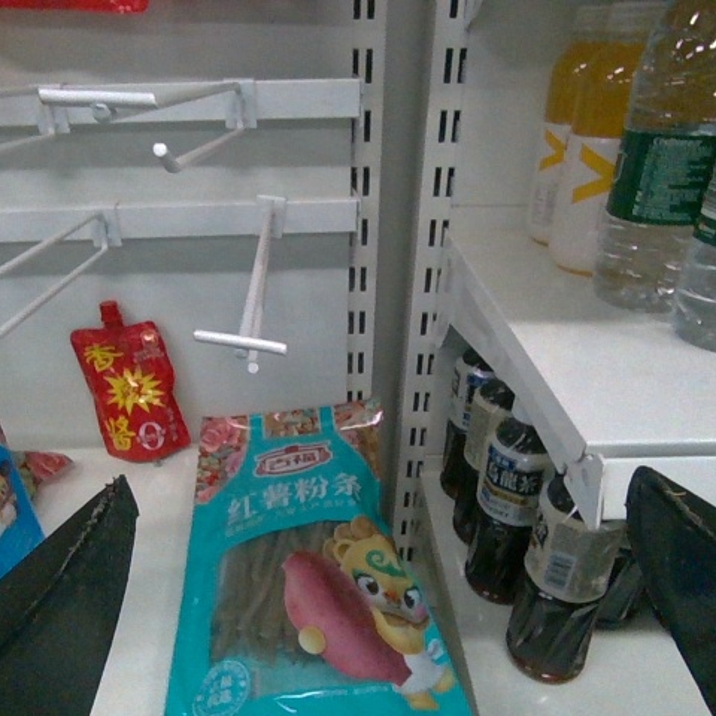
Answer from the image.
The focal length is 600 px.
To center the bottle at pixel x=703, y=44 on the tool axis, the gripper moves 20.5 cm right and 6.1 cm up.
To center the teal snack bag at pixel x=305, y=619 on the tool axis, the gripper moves 2.1 cm left and 29.6 cm down.
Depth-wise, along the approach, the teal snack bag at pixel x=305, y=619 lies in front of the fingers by 20.1 cm.
